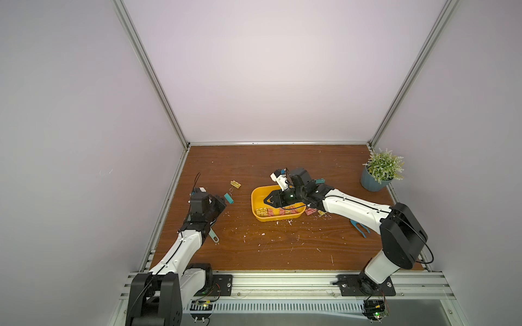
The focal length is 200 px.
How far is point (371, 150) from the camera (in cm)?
123.9
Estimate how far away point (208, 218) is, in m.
0.712
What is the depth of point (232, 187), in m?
1.037
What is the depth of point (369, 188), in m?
0.986
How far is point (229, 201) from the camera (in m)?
0.906
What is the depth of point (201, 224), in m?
0.646
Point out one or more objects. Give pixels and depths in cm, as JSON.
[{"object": "yellow binder clip", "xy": [234, 184], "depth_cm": 102.6}, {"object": "potted green plant", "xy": [382, 166], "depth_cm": 90.2}]
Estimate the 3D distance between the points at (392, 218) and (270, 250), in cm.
51.4
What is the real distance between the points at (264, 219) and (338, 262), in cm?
34.4
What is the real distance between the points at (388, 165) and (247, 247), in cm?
73.0
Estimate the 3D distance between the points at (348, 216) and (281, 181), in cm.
29.8
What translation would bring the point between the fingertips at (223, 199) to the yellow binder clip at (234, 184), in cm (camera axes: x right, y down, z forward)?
2.7, -5.2, 13.2
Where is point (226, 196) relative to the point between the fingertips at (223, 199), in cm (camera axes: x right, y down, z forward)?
0.7, -1.2, 2.3
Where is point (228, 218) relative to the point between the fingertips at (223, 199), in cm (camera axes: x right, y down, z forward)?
1.6, 9.5, 3.9
